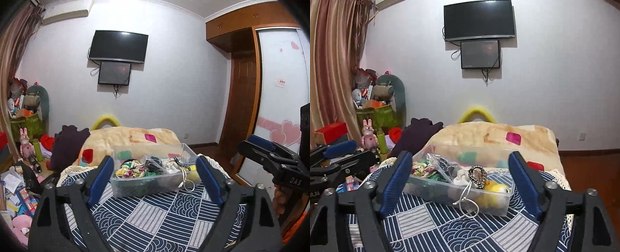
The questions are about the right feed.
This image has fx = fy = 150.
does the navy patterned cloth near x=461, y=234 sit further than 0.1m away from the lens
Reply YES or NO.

YES.

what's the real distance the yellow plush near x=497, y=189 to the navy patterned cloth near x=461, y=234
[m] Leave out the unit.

0.110

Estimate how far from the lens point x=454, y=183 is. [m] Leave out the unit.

0.281

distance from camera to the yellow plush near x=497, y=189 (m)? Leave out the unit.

0.261

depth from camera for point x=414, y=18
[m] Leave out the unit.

1.468

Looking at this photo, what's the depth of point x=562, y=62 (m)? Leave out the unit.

1.257

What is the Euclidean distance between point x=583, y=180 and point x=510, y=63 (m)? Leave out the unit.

1.420

